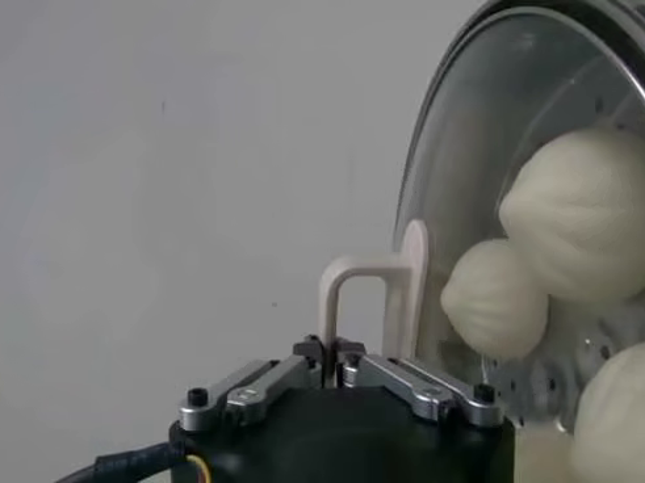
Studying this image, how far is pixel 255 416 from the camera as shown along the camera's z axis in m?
0.150

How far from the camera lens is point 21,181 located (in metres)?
0.465

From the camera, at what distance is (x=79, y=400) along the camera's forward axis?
503mm

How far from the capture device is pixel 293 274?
495 millimetres

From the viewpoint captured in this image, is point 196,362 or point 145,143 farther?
point 196,362

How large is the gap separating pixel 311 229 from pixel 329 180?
0.188 feet

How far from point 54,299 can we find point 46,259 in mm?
48

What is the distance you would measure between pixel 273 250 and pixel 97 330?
0.228 meters

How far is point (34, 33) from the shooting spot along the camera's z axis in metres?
0.445

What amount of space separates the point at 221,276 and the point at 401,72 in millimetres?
298

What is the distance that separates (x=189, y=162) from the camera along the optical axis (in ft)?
1.531

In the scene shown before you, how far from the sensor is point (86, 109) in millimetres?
458

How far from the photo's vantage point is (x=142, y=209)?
47.3 cm

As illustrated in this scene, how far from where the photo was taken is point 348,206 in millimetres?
486

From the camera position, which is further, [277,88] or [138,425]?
[138,425]

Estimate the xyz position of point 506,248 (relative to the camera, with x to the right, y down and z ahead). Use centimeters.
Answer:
(11.1, 0.4, 26.4)

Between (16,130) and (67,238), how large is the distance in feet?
0.421

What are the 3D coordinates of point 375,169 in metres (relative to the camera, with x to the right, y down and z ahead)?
(0.057, -0.079, 0.480)

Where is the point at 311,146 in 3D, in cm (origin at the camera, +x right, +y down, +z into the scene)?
(-1.2, -10.3, 47.1)

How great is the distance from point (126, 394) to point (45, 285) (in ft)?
0.523

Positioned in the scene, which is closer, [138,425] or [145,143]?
[145,143]
